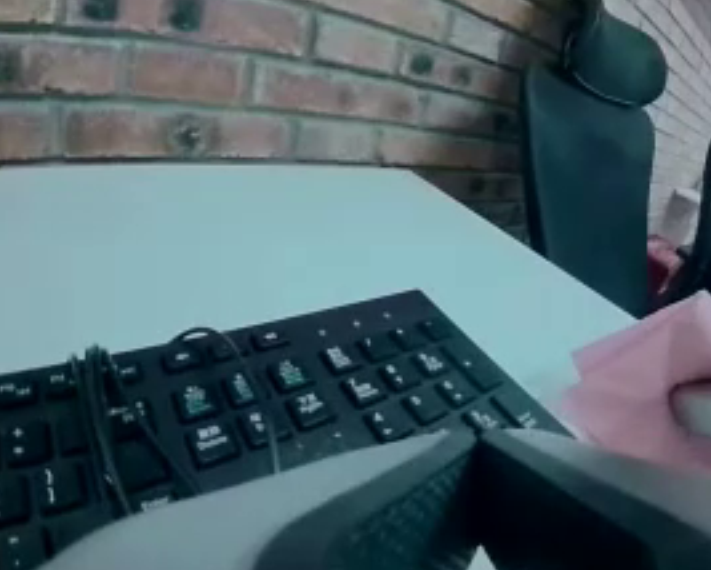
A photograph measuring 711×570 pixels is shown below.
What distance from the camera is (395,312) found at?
8.65 inches

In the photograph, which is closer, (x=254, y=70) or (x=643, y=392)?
(x=643, y=392)

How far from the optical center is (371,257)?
1.065ft

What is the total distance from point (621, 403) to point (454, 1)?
51.3 centimetres

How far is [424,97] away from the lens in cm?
51.1

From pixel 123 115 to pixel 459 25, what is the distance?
421mm

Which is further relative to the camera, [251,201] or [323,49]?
[323,49]

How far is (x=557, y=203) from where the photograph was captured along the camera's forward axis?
0.46 m

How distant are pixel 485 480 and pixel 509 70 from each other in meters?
0.63

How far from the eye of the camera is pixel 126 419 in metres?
0.14

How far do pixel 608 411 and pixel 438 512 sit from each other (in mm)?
159

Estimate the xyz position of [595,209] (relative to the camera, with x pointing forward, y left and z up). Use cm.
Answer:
(52.1, -35.6, 11.1)

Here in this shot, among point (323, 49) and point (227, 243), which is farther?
point (323, 49)

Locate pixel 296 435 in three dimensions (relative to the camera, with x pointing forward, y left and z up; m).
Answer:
(0.150, 0.023, -0.055)

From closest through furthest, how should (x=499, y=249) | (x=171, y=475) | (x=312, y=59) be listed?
(x=171, y=475)
(x=499, y=249)
(x=312, y=59)

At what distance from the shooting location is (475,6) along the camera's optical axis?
1.498ft

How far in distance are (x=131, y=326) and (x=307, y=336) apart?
10.3 centimetres

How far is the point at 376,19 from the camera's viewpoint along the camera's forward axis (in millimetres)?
419

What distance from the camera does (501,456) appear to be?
9.3cm

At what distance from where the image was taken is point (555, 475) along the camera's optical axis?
75 millimetres

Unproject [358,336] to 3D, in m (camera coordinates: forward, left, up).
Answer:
(0.199, -0.001, -0.025)

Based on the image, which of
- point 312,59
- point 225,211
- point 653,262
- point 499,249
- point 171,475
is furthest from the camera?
point 653,262

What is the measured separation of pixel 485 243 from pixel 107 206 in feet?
1.12
